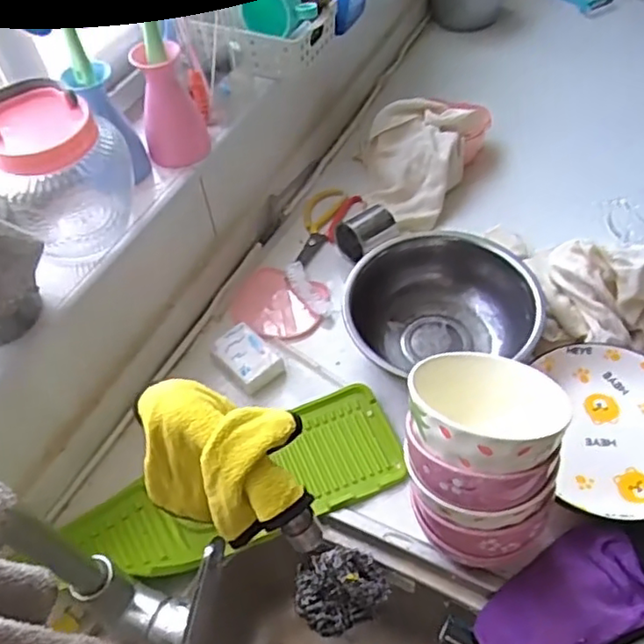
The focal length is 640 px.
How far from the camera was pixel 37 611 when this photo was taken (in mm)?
307

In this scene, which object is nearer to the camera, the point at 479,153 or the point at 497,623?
the point at 497,623

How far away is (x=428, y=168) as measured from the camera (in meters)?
0.835

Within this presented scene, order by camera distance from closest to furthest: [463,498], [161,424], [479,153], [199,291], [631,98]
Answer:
1. [161,424]
2. [463,498]
3. [199,291]
4. [479,153]
5. [631,98]

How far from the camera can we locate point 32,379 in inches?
23.11

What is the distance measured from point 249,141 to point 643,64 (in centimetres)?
71.3

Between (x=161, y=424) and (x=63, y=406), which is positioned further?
(x=63, y=406)

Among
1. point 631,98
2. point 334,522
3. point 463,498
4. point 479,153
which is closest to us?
point 463,498

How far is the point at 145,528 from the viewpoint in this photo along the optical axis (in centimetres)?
60.3

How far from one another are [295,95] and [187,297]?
0.959 feet

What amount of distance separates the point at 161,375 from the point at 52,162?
0.863ft

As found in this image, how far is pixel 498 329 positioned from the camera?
703 mm

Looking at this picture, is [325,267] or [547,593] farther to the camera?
[325,267]

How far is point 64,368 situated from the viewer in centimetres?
61.7

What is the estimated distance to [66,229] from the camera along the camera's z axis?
2.054 feet

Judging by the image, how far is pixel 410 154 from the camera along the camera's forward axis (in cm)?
85.3

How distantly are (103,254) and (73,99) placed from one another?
0.481 feet

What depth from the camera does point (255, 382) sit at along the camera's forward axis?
2.252ft

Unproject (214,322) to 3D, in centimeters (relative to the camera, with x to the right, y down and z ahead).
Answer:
(-12.8, 0.1, 76.4)

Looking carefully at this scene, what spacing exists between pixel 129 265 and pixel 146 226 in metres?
0.044

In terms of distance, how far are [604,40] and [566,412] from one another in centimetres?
91.1

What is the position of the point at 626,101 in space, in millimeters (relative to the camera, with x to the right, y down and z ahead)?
(513, -372, 1086)

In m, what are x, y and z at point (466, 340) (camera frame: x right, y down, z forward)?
(0.163, 0.021, 0.728)
